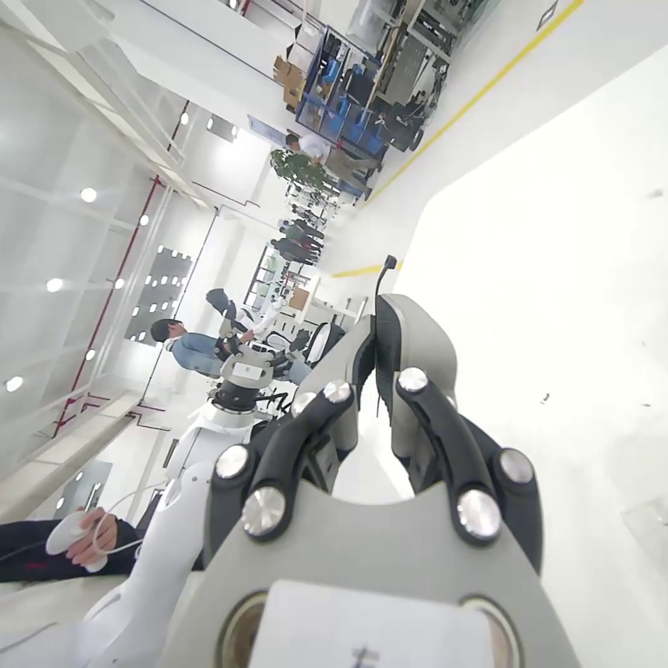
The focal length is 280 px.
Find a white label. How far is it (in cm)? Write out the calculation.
Location: (312, 625)
Edge pixels: (260, 624), (488, 624)
Size in the image = 488 - 260 = 228 px
Actual size: about 3.5 cm
Depth = focal length * actual size / size in the image = 280 * 3.5 / 228 = 4.3 cm
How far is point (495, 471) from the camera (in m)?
0.07
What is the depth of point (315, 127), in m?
5.03
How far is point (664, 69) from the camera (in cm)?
28.4
